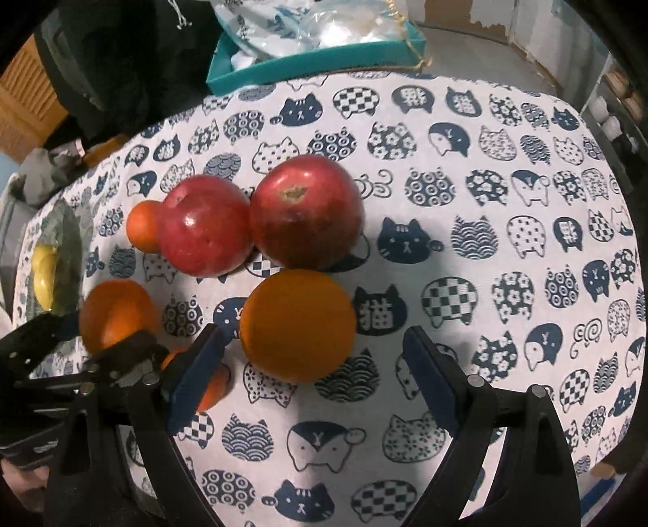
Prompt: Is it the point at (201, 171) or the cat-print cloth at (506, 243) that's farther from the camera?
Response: The point at (201, 171).

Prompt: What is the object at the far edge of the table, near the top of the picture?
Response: It is a teal tray or open box with clear and white plastic packaging in it.

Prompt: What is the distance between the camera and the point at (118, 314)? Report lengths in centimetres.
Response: Approx. 11.5 centimetres.

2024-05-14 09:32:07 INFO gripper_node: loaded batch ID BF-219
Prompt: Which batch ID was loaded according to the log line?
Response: The log line says batch ID BF-219 was loaded.

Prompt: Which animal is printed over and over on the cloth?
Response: Cats

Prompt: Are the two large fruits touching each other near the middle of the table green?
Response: No, those two fruits are red, not green.

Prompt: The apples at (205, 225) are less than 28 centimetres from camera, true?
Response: Yep.

